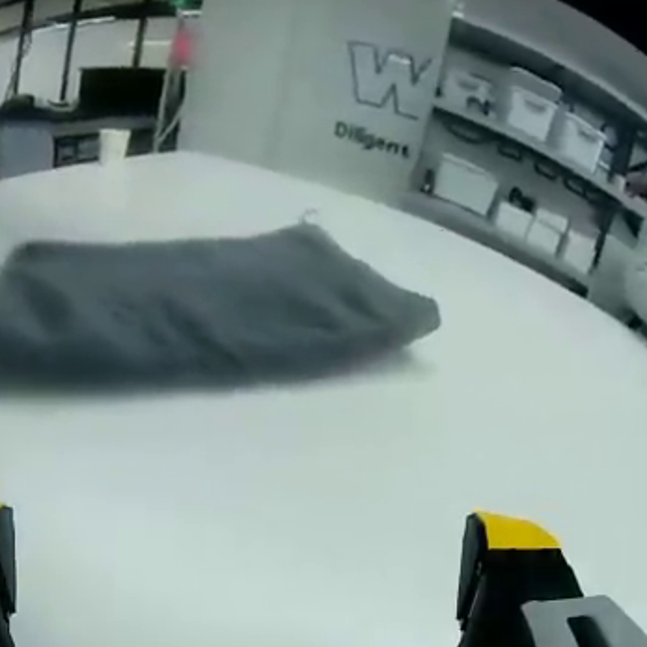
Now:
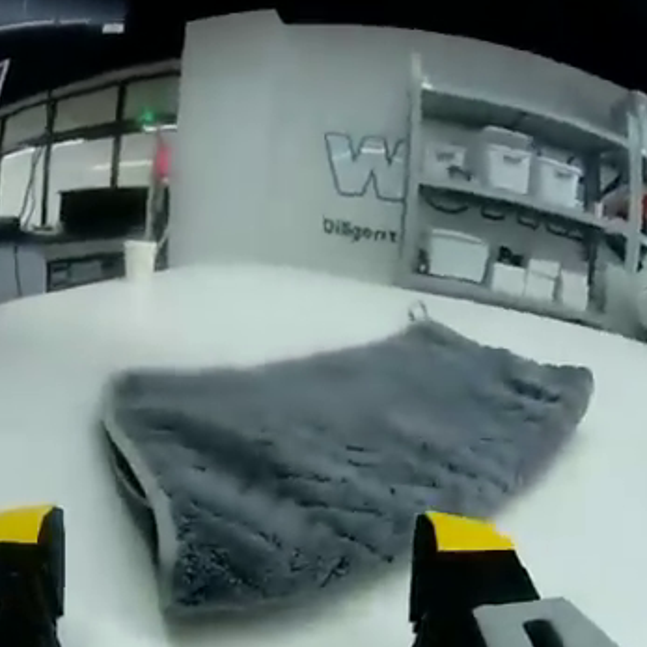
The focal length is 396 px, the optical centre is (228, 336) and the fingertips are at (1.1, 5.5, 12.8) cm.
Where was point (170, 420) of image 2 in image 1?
[31, 278]
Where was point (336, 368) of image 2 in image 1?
[198, 254]
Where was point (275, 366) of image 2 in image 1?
[143, 245]
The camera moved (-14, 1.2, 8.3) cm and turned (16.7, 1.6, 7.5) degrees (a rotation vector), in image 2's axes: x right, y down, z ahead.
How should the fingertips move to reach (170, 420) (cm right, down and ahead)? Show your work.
Match in image 1: (31, 278)
Lens distortion: too large to triangulate
Depth by eye ≈ 20.7 cm
Right of the camera = (x − centre x) × depth / focal length = (170 − 228) × 20.7 / 396 = -3.0 cm
Down from the camera = (y − centre y) × depth / focal length = (420 − 336) × 20.7 / 396 = 4.4 cm
From the fingertips = (right, down, depth) − fingertips = (-3.0, 4.4, 20.7) − (1.1, 5.5, 12.8) = (-4.1, -1.1, 7.9) cm
Between the fingers? no
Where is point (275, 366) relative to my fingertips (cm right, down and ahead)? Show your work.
Match in image 1: (143, 245)
Lens distortion: small
Corrected for the turn = (143, 245) rotated by (-16.7, -1.6, -7.5) degrees = (130, 374)
Disparity in x = 130 − 275 = -145 px
Pixels from centre = 130 − 228 = -98 px
Depth = (focal length × move right − pixels from centre × move ahead) / disparity = (396 × (-14) − (-98) × 8.3) / (-145) = (-5544 − (-813.4)) / (-145) = -4730.6 / (-145) = 32.6 cm
Right of the camera = (x − centre x) × depth / focal length = (275 − 228) × 32.6 / 396 = 3.9 cm
Down from the camera = (y − centre y) × depth / focal length = (366 − 336) × 32.6 / 396 = 2.5 cm
From the fingertips = (right, down, depth) − fingertips = (3.9, 2.5, 32.6) − (1.1, 5.5, 12.8) = (2.8, -3.0, 19.8) cm
Between the fingers? no
